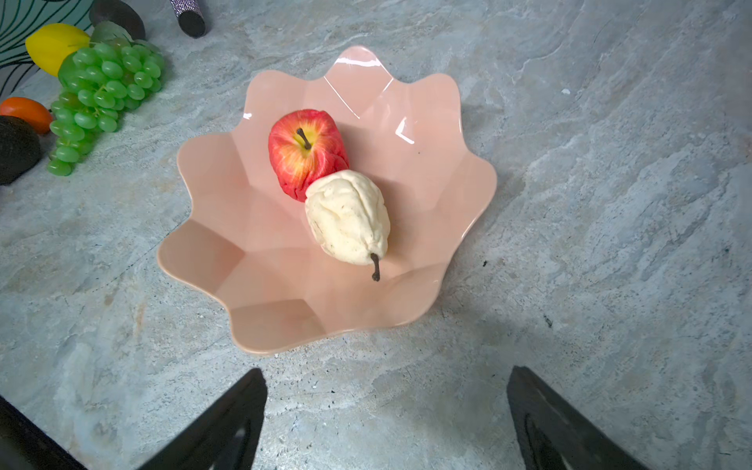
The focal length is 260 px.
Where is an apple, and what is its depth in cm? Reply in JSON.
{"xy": [306, 145], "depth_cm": 20.7}
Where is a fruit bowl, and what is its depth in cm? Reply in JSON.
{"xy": [244, 250], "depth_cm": 22.3}
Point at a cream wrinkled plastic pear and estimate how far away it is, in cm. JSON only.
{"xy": [346, 209], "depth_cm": 17.9}
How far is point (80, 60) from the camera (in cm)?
32.2
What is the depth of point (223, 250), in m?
0.211
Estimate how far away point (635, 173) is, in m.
0.241
